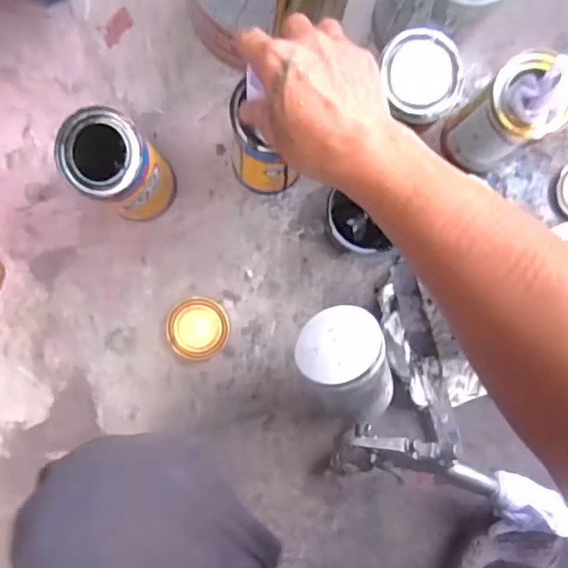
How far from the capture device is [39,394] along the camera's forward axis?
56.9 centimetres

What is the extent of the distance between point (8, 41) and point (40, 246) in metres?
0.21

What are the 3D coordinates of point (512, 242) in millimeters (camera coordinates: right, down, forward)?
(109, -18, 282)

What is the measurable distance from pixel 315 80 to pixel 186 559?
1.022ft

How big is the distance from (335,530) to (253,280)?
29.5 centimetres

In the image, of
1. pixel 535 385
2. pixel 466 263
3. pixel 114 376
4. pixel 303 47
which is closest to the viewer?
pixel 535 385

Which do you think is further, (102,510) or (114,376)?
(114,376)

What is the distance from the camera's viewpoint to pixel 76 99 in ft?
1.95

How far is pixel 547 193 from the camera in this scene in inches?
24.86

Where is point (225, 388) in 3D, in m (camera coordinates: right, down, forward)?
(-0.064, 0.114, 0.587)

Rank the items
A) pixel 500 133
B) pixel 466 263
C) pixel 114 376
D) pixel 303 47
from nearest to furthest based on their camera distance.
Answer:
pixel 466 263 < pixel 303 47 < pixel 500 133 < pixel 114 376

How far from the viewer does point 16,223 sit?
591 mm

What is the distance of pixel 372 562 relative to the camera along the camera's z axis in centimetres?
60.3

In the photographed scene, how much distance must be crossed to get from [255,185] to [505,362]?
0.38 metres

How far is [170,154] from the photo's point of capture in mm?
606

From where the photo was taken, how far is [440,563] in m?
0.61

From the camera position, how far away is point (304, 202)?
611mm

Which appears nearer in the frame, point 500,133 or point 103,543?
point 103,543

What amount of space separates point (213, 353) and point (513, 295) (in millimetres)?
365

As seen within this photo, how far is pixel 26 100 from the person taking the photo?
0.59m

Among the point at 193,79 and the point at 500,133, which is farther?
the point at 193,79

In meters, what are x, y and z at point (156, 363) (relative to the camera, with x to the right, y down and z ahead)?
(-0.138, 0.087, 0.584)

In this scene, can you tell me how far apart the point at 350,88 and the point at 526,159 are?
33.3 centimetres
